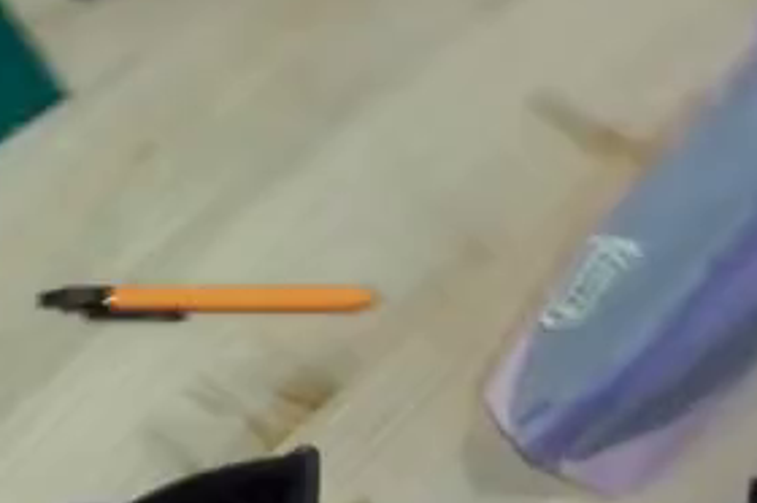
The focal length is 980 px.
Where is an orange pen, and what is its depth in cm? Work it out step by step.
Pixel: (168, 304)
Edges: (41, 305), (374, 301)
Apparent size = √((374 - 41)² + (305 - 301)²) = 333 px
Real size ≈ 14.4 cm
Depth = focal length × real size / apparent size = 980 × 14.4 / 333 = 42.4 cm
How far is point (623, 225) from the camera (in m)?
0.335
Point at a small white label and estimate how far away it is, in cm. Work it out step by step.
Pixel: (612, 252)
Edges: (542, 326), (626, 238)
Apparent size = √((626 - 542)² + (326 - 238)²) = 122 px
Real size ≈ 4.1 cm
Depth = focal length × real size / apparent size = 980 × 4.1 / 122 = 32.9 cm
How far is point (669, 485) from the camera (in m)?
0.386
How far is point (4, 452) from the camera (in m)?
0.418
